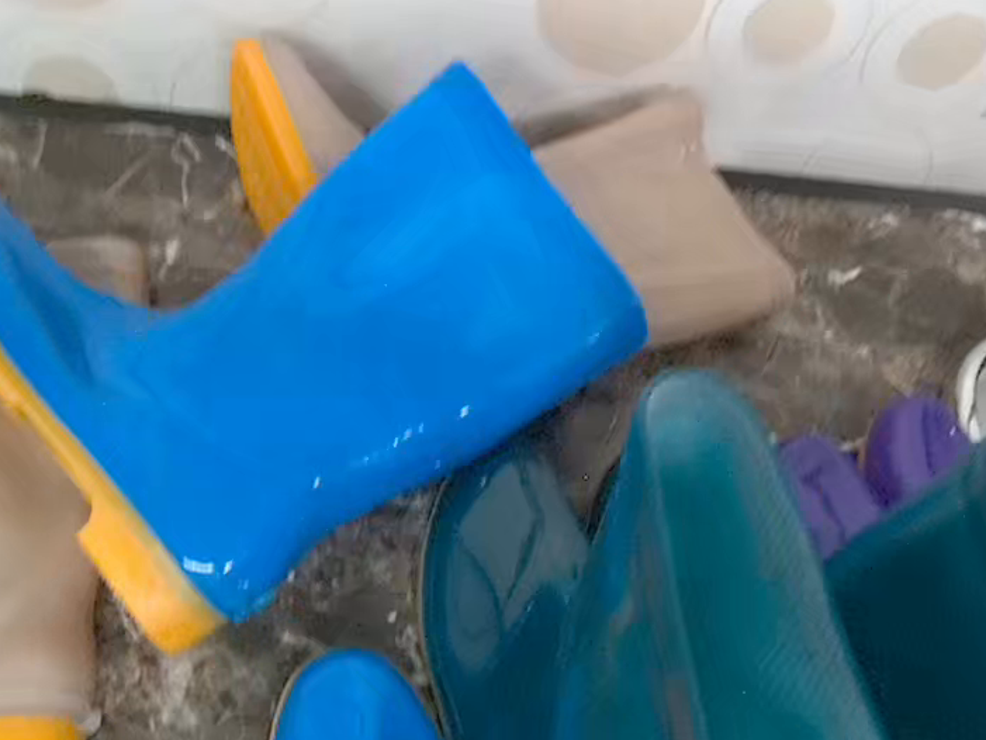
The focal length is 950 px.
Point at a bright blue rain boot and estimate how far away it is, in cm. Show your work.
Pixel: (432, 301)
Endpoints: (39, 433), (506, 122)
Span in pixels = √((506 - 39)² + (433 - 122)²) = 561 px
True span ≈ 25.8 cm
Distance = focal length · true span / span in pixels = 950 · 25.8 / 561 = 43.7 cm
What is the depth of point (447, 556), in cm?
46.4
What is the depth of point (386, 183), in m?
0.472
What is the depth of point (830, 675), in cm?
21.9
